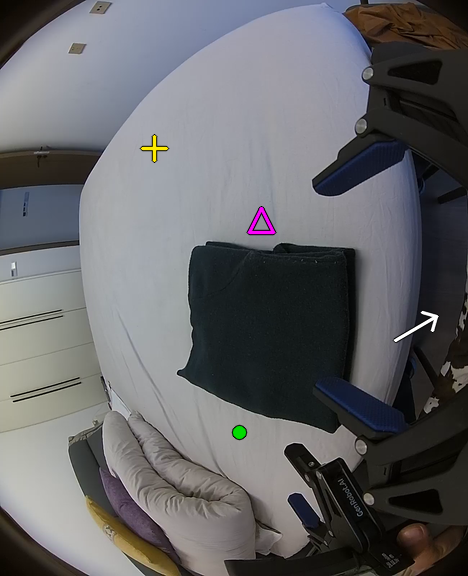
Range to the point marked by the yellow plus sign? It's roughly 20.3 inches from the lens.
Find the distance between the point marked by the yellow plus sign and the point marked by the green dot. I'd say 31.8 inches.
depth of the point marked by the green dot Approximately 18.6 inches.
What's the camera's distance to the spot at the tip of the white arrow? Maybe 29.4 inches.
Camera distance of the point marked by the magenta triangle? About 12.7 inches from the camera.
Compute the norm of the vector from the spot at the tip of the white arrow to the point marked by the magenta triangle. They're about 38.5 inches apart.
